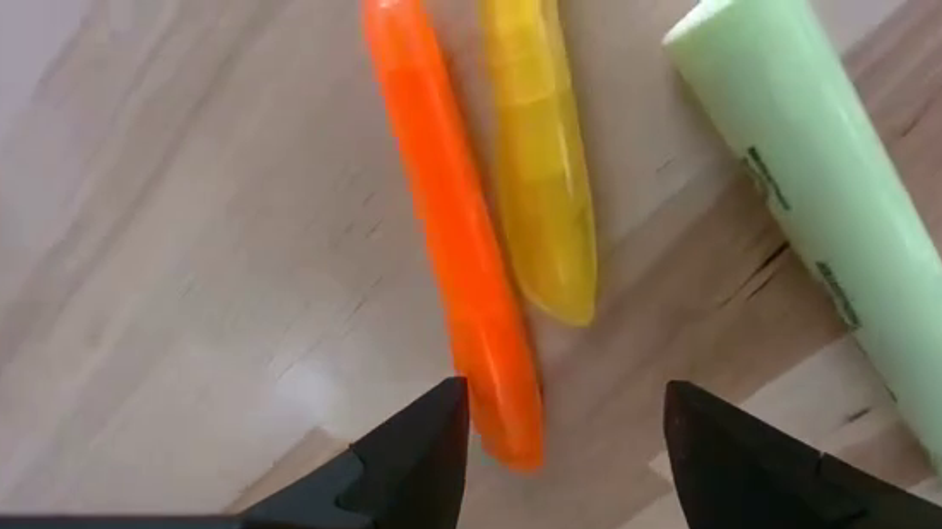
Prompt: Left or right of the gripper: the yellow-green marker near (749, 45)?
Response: Should be right.

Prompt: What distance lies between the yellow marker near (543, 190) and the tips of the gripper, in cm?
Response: My estimate: 4.4 centimetres.

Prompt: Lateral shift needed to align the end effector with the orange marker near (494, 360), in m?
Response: 0.016 metres to the left or so.

